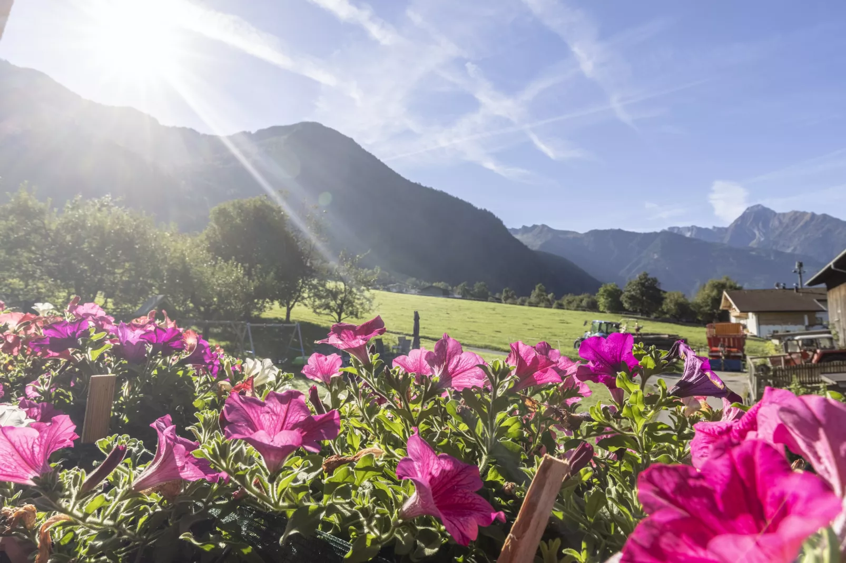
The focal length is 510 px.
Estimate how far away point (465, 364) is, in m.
0.374
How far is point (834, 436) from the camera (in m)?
0.345
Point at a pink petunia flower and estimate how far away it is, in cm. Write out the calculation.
Location: (277, 425)
Endpoints: (225, 419), (337, 432)
Apparent size = √((337 - 225)² + (432 - 419)²) = 113 px
Physical size ≈ 8.0 cm
Distance from the camera = focal length · physical size / apparent size = 510 · 8.0 / 113 = 36.1 cm
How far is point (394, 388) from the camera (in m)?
0.371
